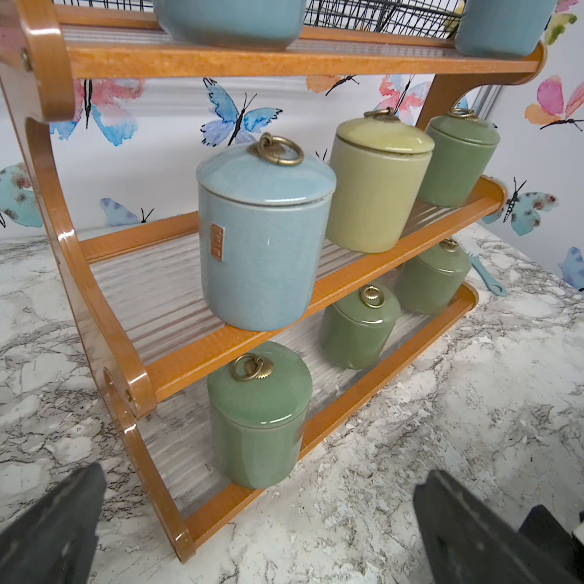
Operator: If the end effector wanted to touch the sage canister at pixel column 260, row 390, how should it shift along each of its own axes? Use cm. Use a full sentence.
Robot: Move 0.3 cm to the right, 7.8 cm down and 11.9 cm forward.
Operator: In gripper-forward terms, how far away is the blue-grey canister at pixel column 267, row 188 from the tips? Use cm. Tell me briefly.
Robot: About 10.3 cm, forward only.
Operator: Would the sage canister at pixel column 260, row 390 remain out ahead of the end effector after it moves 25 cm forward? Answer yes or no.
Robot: No.
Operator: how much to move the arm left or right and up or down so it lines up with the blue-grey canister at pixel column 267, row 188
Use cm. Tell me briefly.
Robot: Shift 0.5 cm to the right and 5.7 cm up.
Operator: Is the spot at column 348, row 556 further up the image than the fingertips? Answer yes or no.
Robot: No.
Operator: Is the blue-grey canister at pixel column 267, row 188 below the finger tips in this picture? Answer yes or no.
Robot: No.
